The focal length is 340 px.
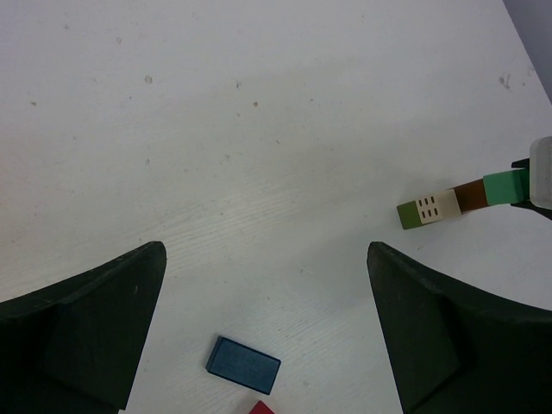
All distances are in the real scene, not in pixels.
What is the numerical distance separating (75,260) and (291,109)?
0.261 metres

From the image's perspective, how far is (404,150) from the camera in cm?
43.0

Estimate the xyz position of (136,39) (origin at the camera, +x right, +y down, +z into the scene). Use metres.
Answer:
(-0.144, -0.169, 0.331)

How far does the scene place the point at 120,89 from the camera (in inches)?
12.38

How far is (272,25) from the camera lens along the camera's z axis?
15.57 inches

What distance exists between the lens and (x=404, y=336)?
4.20 inches

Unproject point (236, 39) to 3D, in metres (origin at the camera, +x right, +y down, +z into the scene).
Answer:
(-0.050, -0.190, 0.373)

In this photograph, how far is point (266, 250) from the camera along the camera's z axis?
33.3cm

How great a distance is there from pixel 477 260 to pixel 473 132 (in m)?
0.189

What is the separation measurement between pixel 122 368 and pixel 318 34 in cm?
42.2

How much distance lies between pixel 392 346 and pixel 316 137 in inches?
11.66

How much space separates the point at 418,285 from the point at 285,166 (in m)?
0.276

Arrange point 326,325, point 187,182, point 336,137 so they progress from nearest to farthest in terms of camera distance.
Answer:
point 187,182 → point 326,325 → point 336,137

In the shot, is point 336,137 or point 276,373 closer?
point 276,373

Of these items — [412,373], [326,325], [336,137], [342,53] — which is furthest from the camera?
[342,53]

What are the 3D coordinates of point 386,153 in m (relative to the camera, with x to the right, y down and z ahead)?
(0.131, -0.069, 0.418)

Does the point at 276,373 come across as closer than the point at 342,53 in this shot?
Yes

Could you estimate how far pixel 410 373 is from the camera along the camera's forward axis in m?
0.102

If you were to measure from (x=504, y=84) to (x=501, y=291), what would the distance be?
334mm

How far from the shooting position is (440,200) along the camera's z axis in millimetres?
348

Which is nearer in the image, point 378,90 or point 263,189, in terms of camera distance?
point 263,189

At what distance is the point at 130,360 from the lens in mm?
116

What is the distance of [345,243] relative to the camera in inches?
14.53
